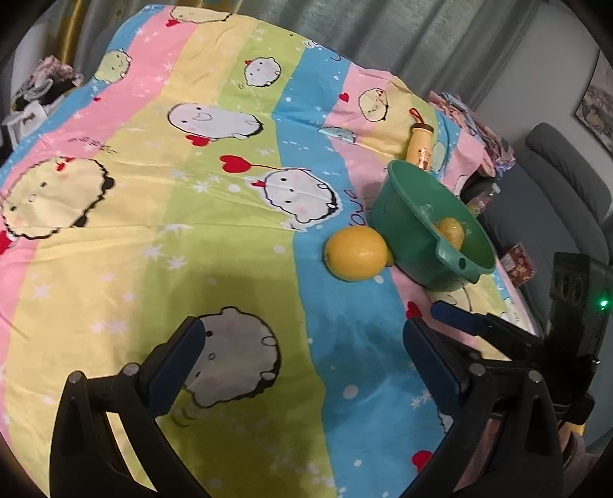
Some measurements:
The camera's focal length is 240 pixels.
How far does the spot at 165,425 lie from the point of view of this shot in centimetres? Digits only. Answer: 8.5
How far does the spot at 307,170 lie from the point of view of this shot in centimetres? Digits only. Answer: 33.1
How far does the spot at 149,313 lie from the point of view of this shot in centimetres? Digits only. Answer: 13.0
